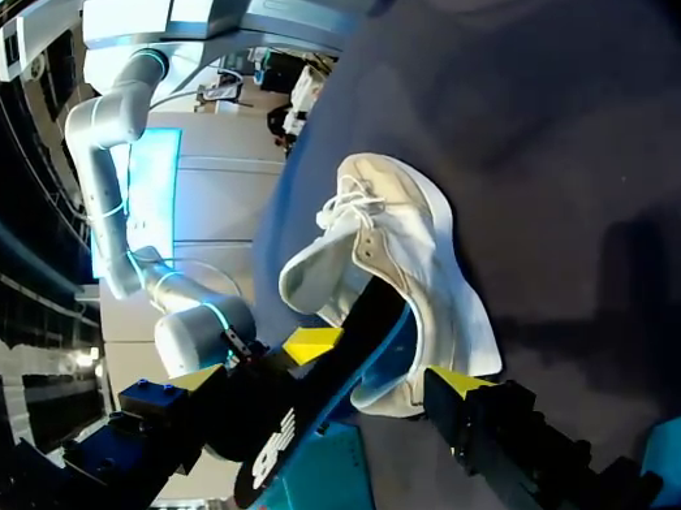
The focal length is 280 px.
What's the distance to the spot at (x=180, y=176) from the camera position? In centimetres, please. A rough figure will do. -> 217 centimetres
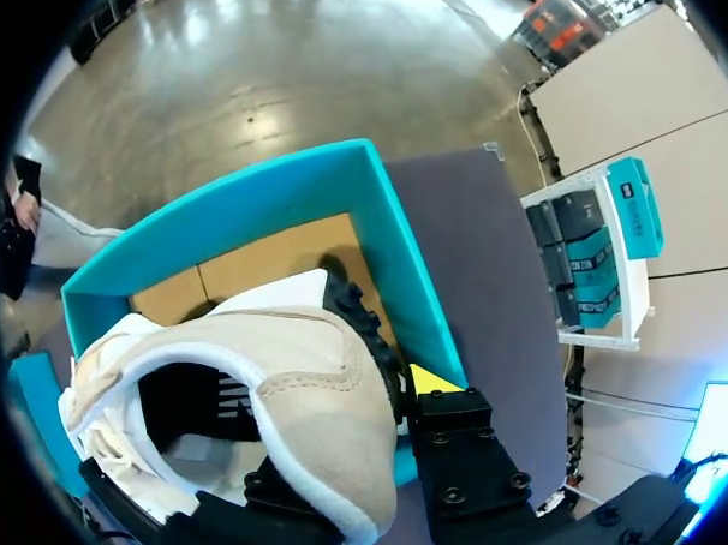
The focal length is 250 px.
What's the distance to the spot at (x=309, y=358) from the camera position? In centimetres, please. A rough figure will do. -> 8 centimetres
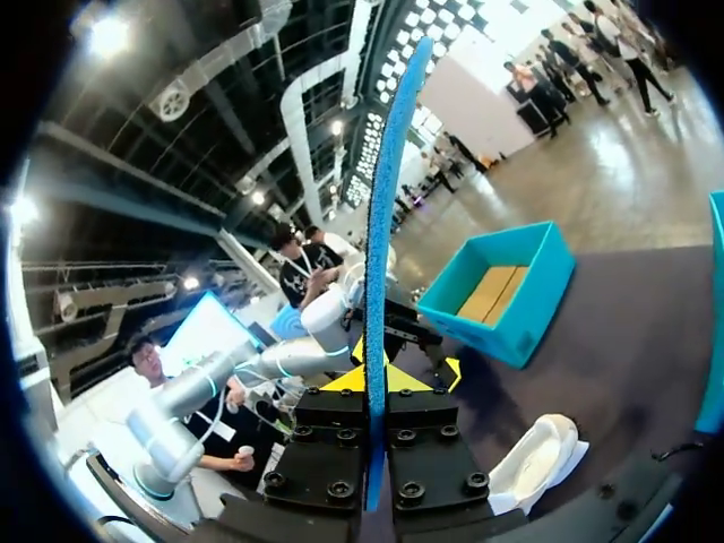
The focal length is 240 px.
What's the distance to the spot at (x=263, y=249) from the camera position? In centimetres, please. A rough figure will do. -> 704 centimetres
